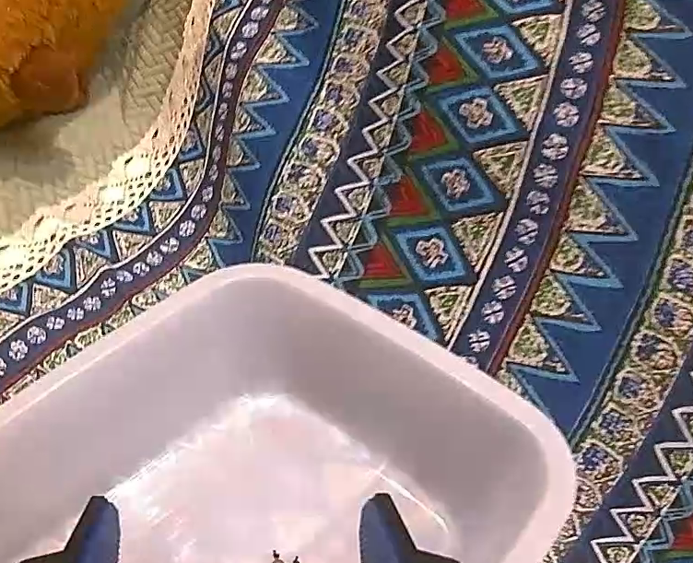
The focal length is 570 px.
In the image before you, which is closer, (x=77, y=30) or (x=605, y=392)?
(x=605, y=392)

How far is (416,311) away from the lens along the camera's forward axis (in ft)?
0.935

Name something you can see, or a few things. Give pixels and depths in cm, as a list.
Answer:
- white tray [463, 394]: 23.7 cm

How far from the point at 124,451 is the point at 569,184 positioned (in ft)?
0.828

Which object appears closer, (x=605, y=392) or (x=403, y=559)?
(x=403, y=559)

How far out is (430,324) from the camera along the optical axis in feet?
0.922

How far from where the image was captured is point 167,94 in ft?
1.304

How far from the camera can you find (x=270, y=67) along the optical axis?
1.086 ft

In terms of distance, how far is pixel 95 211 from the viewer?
360 millimetres

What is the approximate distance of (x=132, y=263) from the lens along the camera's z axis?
34.4cm

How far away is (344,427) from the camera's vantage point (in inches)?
11.52

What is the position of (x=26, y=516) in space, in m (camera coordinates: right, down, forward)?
(-0.150, 0.110, 0.219)

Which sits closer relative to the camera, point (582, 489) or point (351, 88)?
point (582, 489)

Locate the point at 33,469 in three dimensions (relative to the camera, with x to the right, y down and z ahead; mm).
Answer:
(-143, 85, 220)

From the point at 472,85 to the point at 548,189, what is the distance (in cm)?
6.2

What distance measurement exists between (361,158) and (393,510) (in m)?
0.227

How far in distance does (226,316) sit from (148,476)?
0.094 meters

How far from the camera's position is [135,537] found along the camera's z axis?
238 mm
